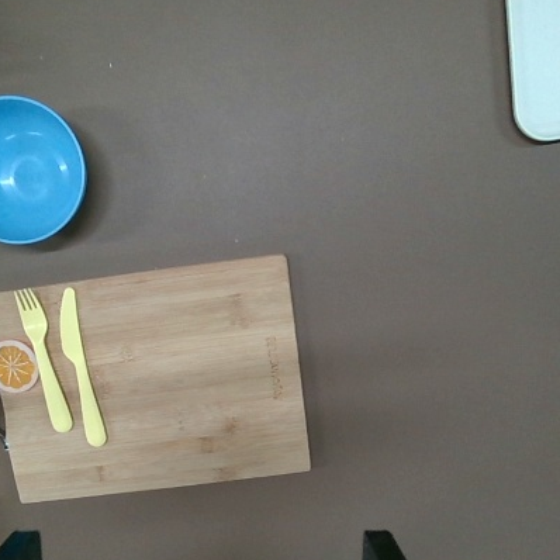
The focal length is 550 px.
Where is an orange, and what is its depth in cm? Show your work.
Location: (13, 372)
Edge pixels: (11, 341), (11, 391)
Size in pixels = 391 − 341 = 50 px
True size ≈ 5.5 cm
Distance from the camera = focal length × true size / size in pixels = 550 × 5.5 / 50 = 60.5 cm
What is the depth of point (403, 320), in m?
0.580
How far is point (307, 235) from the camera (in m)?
0.567
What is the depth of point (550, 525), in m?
0.618
